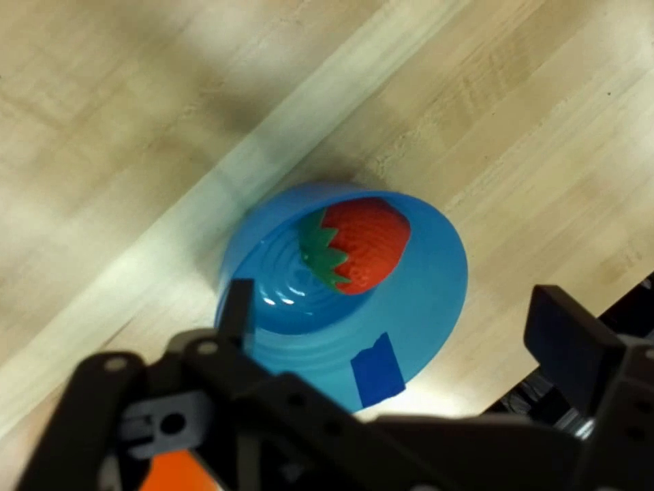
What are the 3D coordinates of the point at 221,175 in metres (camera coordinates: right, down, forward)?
(-0.047, -0.031, 0.220)

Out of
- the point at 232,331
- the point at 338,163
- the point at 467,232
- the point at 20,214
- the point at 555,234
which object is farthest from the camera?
the point at 555,234

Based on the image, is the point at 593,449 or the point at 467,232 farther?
the point at 467,232

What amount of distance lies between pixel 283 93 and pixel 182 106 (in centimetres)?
4.4

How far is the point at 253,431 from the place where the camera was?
0.293ft

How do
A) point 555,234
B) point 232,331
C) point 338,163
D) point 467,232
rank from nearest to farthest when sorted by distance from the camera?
point 232,331 → point 338,163 → point 467,232 → point 555,234

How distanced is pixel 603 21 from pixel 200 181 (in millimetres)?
217

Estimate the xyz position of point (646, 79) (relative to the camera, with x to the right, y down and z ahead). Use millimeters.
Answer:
(177, -93, 288)

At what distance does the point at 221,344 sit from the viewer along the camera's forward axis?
115mm

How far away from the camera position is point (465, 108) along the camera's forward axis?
25.4 centimetres

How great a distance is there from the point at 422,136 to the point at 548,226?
0.383ft

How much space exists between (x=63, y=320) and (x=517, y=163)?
247mm

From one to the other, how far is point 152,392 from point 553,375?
0.360ft

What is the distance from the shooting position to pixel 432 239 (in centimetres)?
24.0

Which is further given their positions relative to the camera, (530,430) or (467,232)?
(467,232)

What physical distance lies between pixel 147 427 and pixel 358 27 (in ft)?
0.591

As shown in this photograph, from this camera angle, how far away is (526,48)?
252 millimetres

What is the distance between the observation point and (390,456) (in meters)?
0.075

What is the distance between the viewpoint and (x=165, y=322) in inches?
9.57

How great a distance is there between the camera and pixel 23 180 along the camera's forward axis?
0.192m

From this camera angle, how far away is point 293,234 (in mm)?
245

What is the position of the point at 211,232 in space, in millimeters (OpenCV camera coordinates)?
(-54, -6, 231)

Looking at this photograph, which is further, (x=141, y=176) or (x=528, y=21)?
(x=528, y=21)
